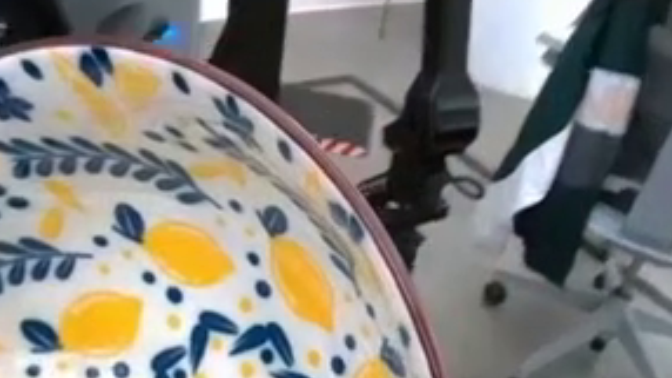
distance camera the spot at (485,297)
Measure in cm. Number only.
227.8
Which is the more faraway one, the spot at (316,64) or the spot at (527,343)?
spot at (316,64)
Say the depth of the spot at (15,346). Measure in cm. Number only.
16.2
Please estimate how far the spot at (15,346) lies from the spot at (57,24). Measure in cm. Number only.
10.5
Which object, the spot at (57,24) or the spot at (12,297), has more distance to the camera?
spot at (57,24)
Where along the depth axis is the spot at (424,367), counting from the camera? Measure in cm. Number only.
8.9
